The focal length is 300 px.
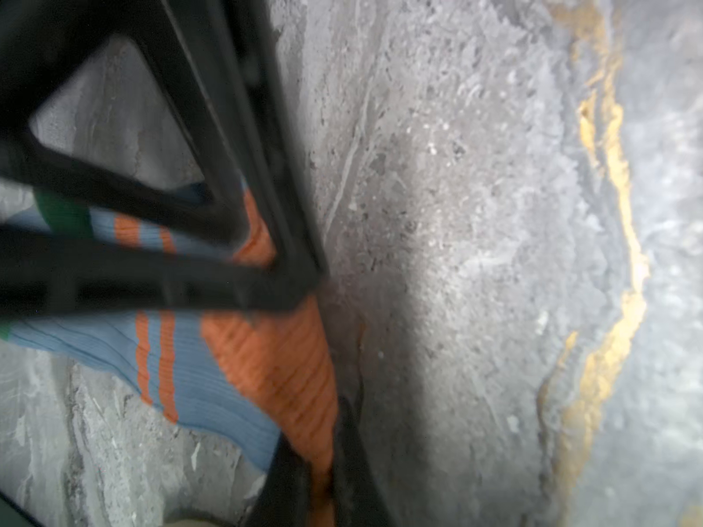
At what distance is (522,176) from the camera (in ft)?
0.246

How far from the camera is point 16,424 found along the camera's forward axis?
9.68 inches

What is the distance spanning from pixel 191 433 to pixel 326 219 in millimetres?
120

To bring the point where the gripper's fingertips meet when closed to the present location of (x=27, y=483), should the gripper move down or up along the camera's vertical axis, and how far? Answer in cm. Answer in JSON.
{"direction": "down", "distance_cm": 13.6}

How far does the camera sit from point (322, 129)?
3.73 inches

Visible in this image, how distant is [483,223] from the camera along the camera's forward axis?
0.079m

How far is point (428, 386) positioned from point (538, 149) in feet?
0.211

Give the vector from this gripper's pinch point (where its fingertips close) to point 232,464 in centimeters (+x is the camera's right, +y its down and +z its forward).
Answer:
(-4.2, 3.5, 3.2)

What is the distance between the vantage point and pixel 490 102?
0.076 metres

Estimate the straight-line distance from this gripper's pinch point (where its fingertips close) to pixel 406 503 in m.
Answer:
0.034

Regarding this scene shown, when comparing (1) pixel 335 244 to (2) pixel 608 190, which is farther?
(1) pixel 335 244

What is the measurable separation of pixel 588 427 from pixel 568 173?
0.180 feet

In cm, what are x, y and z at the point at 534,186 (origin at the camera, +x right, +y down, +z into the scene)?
(4.3, -1.7, 7.4)

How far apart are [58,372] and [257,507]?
0.239 meters

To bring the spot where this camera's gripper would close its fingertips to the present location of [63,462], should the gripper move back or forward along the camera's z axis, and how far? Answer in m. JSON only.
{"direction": "forward", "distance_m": 0.111}

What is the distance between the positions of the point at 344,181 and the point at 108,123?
14.7 cm

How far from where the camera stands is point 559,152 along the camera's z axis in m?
0.072

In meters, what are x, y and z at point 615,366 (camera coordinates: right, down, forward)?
(0.058, 0.021, 0.072)

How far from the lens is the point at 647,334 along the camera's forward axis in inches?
2.74

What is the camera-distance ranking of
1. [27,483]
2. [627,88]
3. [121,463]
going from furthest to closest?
[27,483] → [121,463] → [627,88]

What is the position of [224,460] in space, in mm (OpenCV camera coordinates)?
(-57, 81, 130)

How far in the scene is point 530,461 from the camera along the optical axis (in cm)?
8.2

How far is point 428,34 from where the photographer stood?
79 millimetres

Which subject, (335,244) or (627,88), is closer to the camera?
(627,88)

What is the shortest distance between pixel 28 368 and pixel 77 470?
9.4 centimetres

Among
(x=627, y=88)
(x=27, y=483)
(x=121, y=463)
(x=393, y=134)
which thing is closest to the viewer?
(x=627, y=88)
